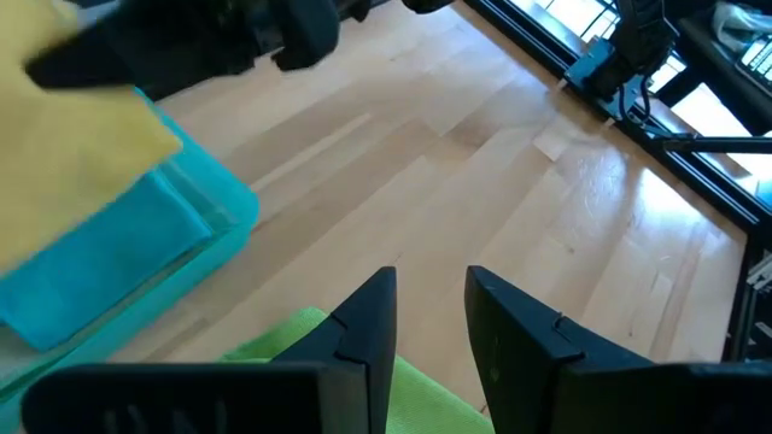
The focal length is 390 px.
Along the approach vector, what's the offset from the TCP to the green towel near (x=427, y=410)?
The green towel near (x=427, y=410) is 7.0in ahead.
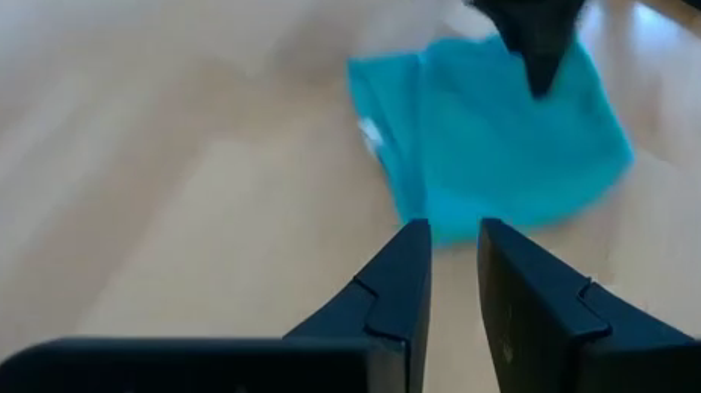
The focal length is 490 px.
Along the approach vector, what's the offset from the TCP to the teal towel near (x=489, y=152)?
The teal towel near (x=489, y=152) is 9.3in ahead.
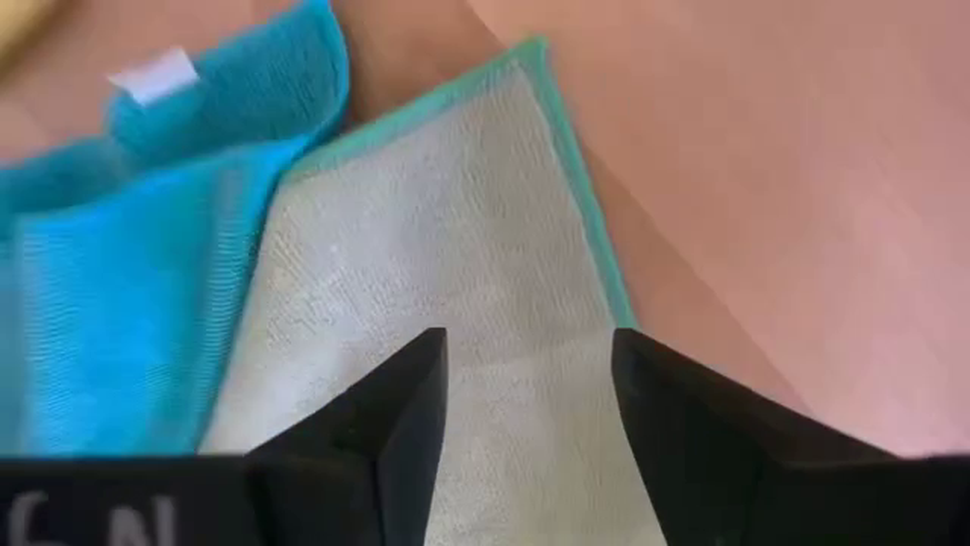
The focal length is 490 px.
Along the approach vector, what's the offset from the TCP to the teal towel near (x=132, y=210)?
The teal towel near (x=132, y=210) is 2.0in ahead.
